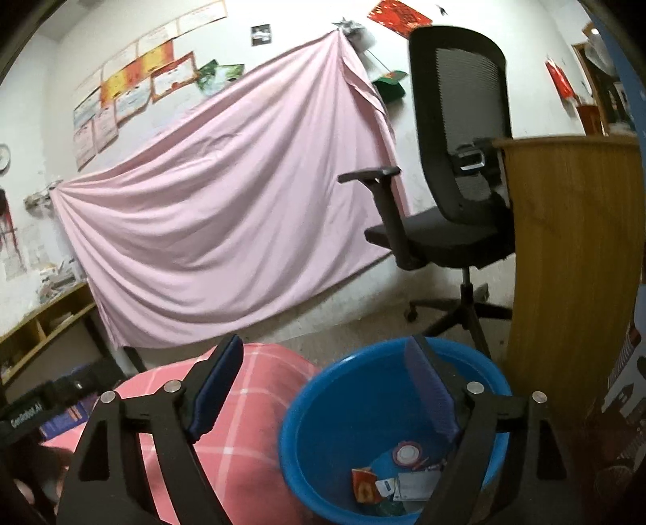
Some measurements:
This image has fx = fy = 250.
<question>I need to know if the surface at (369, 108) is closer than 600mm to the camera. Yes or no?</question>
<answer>no</answer>
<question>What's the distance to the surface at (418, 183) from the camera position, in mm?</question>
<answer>The depth is 1070mm.</answer>
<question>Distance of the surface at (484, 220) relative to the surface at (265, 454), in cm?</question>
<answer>roughly 56.5cm</answer>
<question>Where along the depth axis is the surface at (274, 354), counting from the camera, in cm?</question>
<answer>The surface at (274, 354) sits about 38.6cm away.</answer>
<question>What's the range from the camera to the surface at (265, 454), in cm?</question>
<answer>Around 19.3cm.</answer>
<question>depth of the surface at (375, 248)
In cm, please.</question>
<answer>Somewhere near 113.5cm.</answer>
